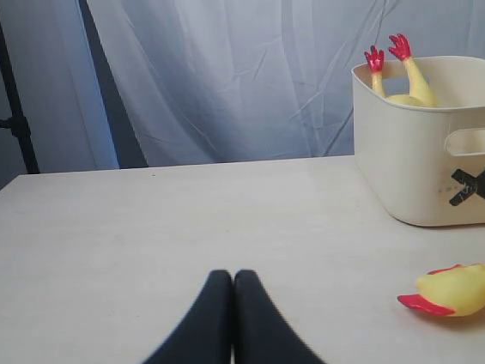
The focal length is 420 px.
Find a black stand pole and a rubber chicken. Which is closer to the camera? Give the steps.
Black stand pole: pixel (18, 124), depth ≈ 80.8 cm
Rubber chicken: pixel (457, 291), depth ≈ 35.9 cm
Compare the depths: 35.9 < 80.8
Closer to the camera: rubber chicken
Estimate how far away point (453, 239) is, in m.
0.478
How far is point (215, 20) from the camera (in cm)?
78.3
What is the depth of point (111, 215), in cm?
60.1
